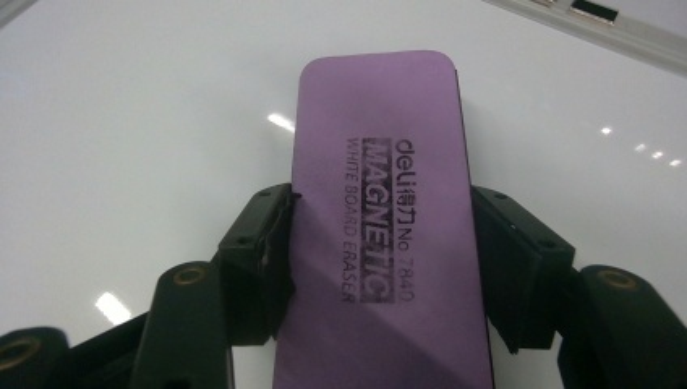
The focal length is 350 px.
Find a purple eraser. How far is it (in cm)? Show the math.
Pixel: (383, 329)
Endpoints: (294, 220), (472, 220)
Size in the image = 472 - 294 = 178 px
True size ≈ 4.2 cm
Distance = focal length * true size / size in the image = 350 * 4.2 / 178 = 8.3 cm
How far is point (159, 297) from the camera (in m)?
0.061
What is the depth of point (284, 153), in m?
0.137
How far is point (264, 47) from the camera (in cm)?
15.6
